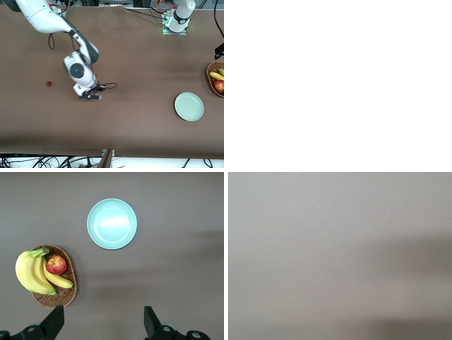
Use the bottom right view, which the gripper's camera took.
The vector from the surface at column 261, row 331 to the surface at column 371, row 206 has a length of 13.8 cm.
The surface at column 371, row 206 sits 21.2 cm from the camera.
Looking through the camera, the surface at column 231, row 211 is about 23.8 cm away.
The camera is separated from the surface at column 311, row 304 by 23.5 cm.
